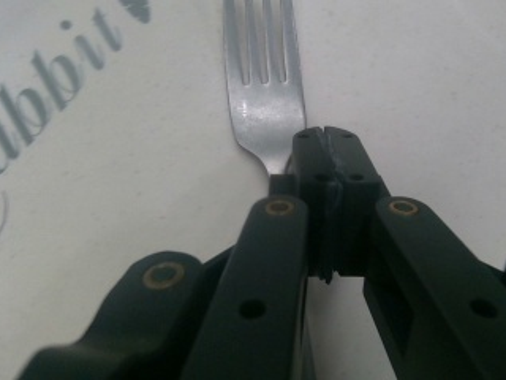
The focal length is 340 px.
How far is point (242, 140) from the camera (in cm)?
10.8
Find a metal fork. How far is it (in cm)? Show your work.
Pixel: (268, 113)
Edge pixels: (229, 89), (301, 82)
Apparent size = sqrt((301 - 229)^2 + (89 - 82)^2) = 72 px
Physical size ≈ 2.3 cm
Distance from the camera = focal length * physical size / apparent size = 340 * 2.3 / 72 = 10.9 cm
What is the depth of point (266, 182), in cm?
10.8
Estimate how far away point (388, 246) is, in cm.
7.2
